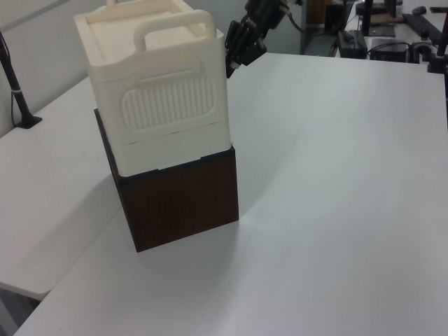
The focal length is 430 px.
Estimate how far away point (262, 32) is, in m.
0.81
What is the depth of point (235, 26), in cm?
87.3
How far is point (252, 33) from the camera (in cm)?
81.8
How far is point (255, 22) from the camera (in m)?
0.82
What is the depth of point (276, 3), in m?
0.79
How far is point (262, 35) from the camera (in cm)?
81.3
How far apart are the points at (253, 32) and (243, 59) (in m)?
0.05
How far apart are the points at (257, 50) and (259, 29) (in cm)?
3.8
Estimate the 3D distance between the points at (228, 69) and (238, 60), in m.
0.03
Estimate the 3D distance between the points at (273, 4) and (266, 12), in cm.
1.8
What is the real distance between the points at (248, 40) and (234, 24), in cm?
7.5
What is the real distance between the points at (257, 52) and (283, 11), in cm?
8.9
